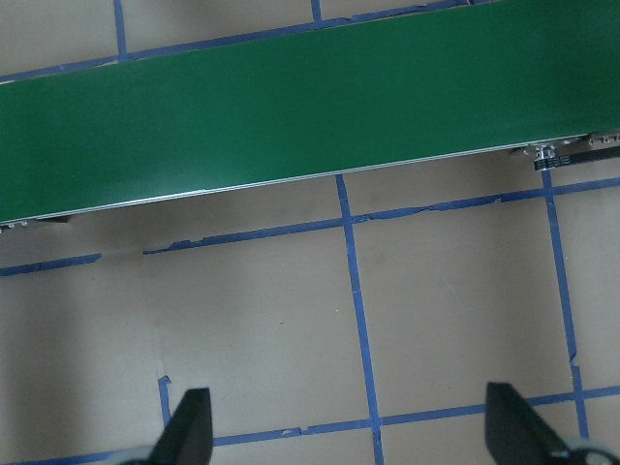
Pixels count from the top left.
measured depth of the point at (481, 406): 52 cm
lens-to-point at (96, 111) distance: 47 cm
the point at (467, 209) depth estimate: 53 cm
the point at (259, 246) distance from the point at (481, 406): 32 cm
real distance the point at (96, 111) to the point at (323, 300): 32 cm
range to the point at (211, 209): 54 cm
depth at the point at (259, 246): 54 cm
